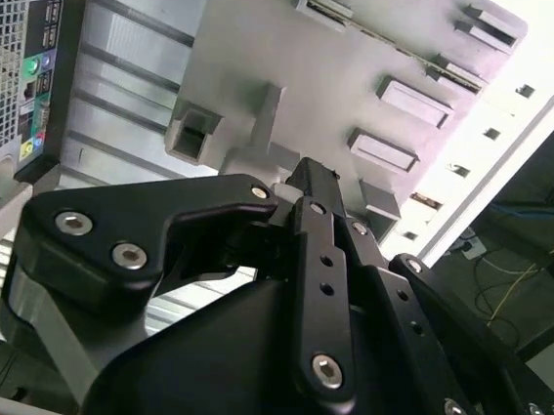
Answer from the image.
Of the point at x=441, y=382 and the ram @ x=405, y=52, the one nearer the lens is the point at x=441, y=382.
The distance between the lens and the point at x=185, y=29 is 28.8 centimeters.
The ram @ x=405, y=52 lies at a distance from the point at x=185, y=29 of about 16.5 centimeters.
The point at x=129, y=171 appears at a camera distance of 35.8 centimeters.
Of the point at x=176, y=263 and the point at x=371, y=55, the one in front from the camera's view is the point at x=176, y=263.
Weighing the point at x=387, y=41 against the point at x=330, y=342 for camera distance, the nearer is the point at x=330, y=342.
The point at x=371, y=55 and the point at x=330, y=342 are 26.0 centimeters apart.
